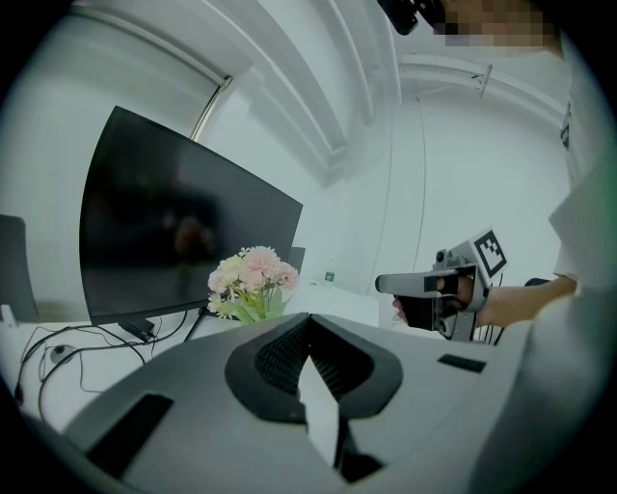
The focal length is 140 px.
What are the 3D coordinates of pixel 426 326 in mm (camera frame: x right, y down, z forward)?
(182, 127, 172)

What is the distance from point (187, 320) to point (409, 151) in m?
1.719

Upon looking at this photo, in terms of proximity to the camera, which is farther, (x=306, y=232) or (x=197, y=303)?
(x=306, y=232)

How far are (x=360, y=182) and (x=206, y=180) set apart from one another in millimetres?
1171

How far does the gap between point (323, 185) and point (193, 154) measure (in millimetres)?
1108

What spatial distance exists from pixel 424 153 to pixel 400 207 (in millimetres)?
557

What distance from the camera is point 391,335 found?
6.2 centimetres

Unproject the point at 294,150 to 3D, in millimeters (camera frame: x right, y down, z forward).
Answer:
(-87, -568, 775)

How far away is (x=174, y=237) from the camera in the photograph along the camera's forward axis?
0.221m

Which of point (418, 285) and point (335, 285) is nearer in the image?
point (418, 285)

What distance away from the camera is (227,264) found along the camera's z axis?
21.3 cm

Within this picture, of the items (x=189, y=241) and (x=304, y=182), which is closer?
(x=189, y=241)

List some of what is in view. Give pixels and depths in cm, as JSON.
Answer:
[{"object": "flowers", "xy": [254, 281], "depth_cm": 21.2}]

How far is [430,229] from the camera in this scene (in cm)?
90.1

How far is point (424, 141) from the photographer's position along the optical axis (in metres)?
0.907

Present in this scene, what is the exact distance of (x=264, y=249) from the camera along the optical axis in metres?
0.224

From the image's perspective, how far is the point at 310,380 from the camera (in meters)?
0.273

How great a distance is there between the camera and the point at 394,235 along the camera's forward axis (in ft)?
3.339
